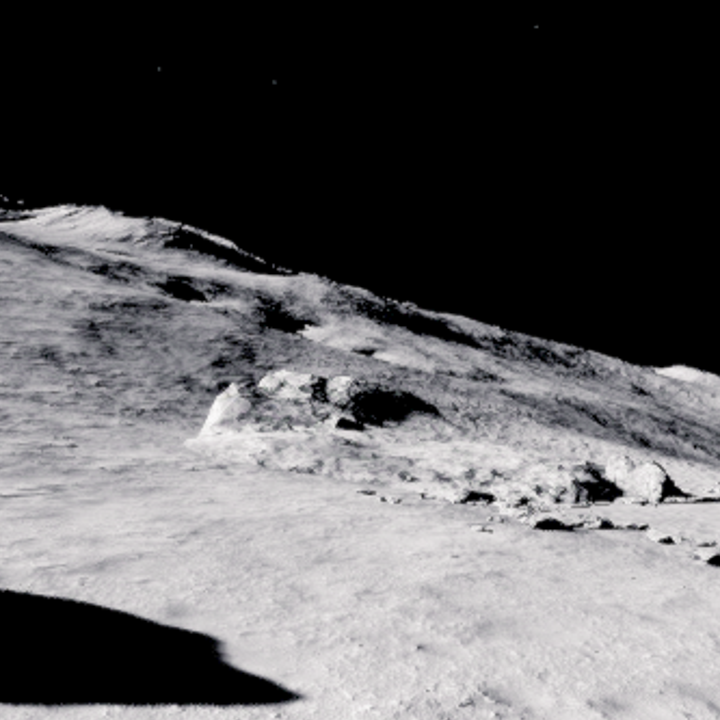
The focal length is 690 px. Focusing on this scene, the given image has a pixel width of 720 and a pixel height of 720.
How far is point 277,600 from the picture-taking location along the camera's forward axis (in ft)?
33.3

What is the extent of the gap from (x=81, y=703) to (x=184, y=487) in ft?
48.3

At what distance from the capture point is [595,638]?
9.59m

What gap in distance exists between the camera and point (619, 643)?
9.48 m

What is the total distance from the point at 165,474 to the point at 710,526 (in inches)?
689

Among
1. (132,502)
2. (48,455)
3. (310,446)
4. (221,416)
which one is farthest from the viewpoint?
(221,416)

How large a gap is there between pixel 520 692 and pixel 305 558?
6055 millimetres

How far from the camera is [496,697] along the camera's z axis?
7.31m

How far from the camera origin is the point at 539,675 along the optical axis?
8035 mm

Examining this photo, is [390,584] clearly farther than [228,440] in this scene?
No

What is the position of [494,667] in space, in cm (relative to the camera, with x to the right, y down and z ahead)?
(149, 338, 820)

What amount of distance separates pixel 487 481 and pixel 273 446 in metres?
10.3

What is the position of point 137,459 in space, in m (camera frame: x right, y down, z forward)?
(-8.34, 3.63, 26.42)

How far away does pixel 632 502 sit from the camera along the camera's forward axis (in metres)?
31.5

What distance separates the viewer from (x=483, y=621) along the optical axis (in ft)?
32.6

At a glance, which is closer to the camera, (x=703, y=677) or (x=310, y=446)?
(x=703, y=677)

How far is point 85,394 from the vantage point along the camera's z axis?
4679cm

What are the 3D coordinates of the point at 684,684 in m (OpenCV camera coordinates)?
(3.54, 3.50, 8.08)

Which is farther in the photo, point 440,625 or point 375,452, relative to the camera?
point 375,452

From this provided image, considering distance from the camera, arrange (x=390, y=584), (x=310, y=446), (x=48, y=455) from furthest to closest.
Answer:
(x=310, y=446), (x=48, y=455), (x=390, y=584)

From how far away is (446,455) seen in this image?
40.9 metres

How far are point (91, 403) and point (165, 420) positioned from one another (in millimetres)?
4748

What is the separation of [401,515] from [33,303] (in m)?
70.0
